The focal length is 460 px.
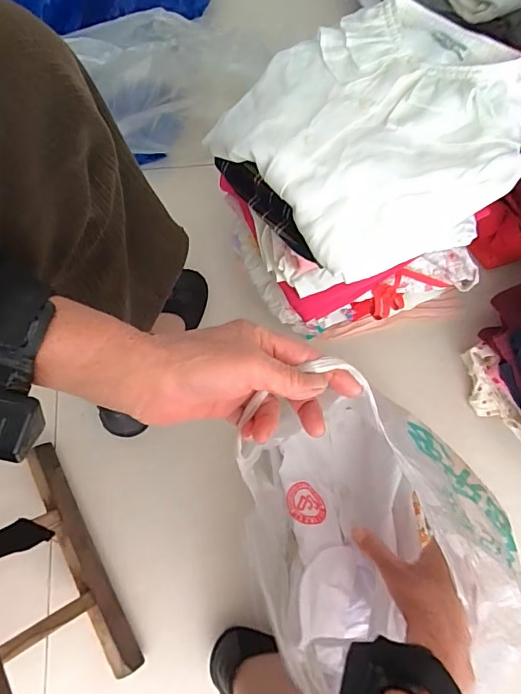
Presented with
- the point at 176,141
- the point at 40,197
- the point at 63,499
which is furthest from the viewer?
the point at 176,141

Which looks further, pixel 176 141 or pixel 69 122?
pixel 176 141

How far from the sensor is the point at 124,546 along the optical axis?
0.60 meters

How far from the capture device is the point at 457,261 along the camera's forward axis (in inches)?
22.71

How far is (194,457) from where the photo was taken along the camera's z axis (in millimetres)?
629

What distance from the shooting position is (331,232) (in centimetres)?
38.8

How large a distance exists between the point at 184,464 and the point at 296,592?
23.2 cm

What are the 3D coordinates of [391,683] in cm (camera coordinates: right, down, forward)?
(8.6, 22.0, 31.4)

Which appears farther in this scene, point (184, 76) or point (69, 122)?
point (184, 76)

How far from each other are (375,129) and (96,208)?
25.6cm

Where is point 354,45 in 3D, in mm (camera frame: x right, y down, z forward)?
(91, -292, 428)

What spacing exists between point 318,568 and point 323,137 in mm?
417

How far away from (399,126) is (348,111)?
4.9 centimetres

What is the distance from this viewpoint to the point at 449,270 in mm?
576

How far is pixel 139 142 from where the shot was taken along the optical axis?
25.85 inches

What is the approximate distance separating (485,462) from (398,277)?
308 millimetres

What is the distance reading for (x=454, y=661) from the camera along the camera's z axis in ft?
1.07

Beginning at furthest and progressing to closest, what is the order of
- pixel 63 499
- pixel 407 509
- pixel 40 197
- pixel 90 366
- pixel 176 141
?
pixel 176 141 > pixel 63 499 > pixel 407 509 > pixel 40 197 > pixel 90 366

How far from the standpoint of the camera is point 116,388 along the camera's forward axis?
0.27 m

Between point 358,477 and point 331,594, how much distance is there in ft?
0.44

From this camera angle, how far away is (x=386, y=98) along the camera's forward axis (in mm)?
413

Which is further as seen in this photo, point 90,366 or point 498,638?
point 498,638

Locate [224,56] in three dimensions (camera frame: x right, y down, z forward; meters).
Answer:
(-0.056, -0.449, 0.683)
